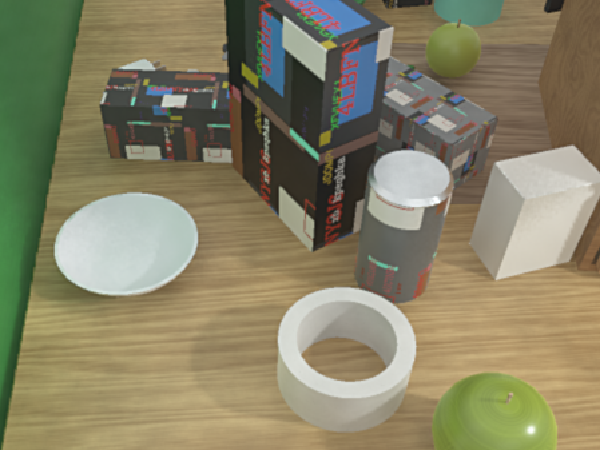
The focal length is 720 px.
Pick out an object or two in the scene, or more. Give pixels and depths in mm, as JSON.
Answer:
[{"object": "box", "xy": [167, 115], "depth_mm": 718}, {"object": "bowl", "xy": [126, 245], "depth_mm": 662}, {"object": "can", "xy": [401, 225], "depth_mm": 558}]

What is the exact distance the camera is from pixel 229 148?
745 millimetres

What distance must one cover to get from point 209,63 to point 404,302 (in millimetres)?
427

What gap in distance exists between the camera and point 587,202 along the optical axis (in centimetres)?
61.6

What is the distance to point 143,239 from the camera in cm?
66.8

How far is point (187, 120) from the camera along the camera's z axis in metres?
0.72

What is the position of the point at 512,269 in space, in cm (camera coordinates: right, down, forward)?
(18.9, 4.0, 64.8)

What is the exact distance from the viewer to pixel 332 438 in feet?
1.74

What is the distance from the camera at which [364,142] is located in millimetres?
613

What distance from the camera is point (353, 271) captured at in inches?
25.74

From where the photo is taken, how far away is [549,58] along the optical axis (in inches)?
33.16

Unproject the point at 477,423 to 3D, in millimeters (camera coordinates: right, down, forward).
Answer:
(116, 130, 465)

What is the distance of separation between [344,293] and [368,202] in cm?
7.4
